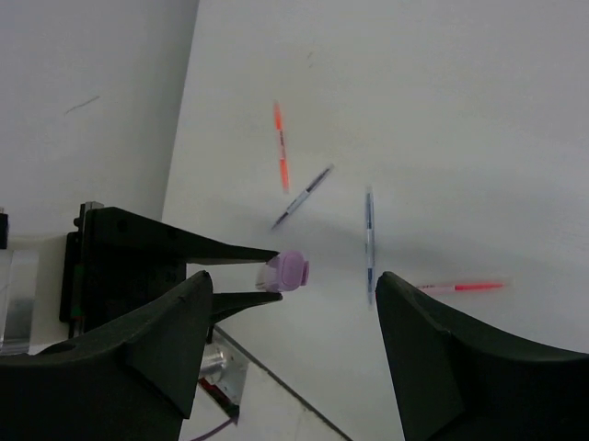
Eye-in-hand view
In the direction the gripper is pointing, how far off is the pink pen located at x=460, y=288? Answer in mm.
115 millimeters
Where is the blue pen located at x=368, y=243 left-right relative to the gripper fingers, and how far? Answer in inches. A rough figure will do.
4 inches to the right
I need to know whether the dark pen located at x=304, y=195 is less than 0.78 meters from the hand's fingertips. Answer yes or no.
yes
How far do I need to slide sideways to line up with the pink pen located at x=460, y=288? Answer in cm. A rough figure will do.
17 centimeters to the right
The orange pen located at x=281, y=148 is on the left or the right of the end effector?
left
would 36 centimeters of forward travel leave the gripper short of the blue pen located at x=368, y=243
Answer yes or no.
no
